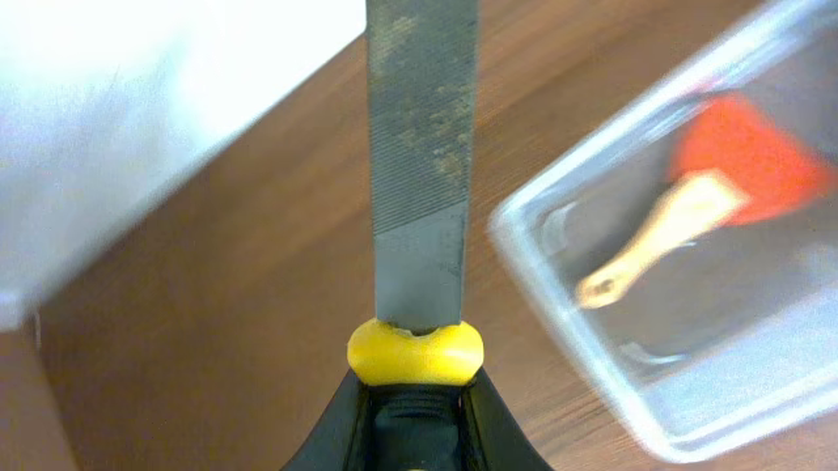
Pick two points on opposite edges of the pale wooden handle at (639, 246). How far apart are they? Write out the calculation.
Physical size ≈ 14.2 cm
Opposite edges: (576, 294), (729, 179)
Size in the image = √((729 - 576)² + (294 - 179)²) = 191 px
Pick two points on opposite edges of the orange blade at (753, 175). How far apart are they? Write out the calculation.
Physical size ≈ 9.3 cm
Opposite edges: (690, 127), (796, 208)
Size in the image = √((796 - 690)² + (208 - 127)²) = 133 px
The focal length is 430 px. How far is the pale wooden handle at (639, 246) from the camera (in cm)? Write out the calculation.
Distance from the camera = focal length · physical size / size in the image = 430 · 14.2 / 191 = 32.0 cm
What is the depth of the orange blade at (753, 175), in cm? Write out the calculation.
Distance from the camera = focal length · physical size / size in the image = 430 · 9.3 / 133 = 30.1 cm
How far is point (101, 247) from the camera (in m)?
0.515
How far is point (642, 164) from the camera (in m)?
0.336
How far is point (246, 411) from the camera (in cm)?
44.9
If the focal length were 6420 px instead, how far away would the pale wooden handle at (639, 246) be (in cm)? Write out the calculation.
Distance from the camera = focal length · physical size / size in the image = 6420 · 14.2 / 191 = 477.3 cm
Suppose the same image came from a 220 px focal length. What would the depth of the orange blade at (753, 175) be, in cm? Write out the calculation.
Distance from the camera = focal length · physical size / size in the image = 220 · 9.3 / 133 = 15.4 cm
